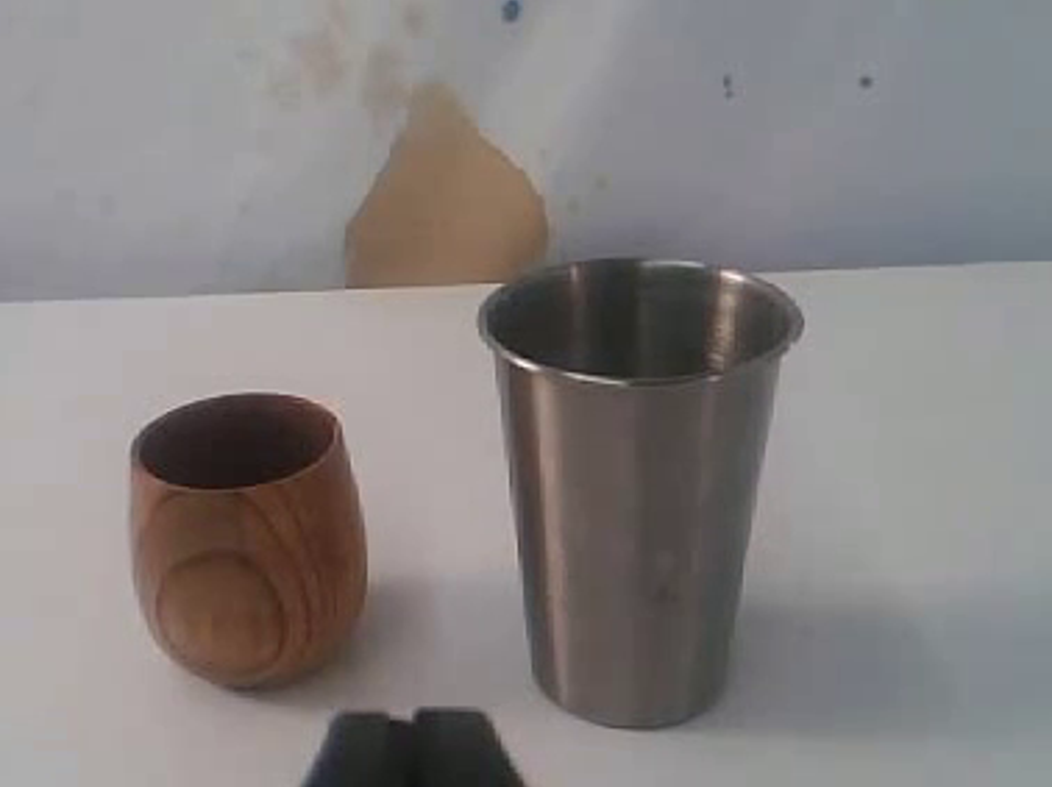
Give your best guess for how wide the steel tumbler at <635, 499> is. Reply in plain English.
The width across the steel tumbler at <635, 499> works out to 6.9cm.
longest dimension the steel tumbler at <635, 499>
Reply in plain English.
Based on the photo, the length of the steel tumbler at <635, 499> is estimated at 13.3cm.
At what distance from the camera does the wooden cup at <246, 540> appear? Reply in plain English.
In this image, the depth of the wooden cup at <246, 540> is roughly 38.1cm.
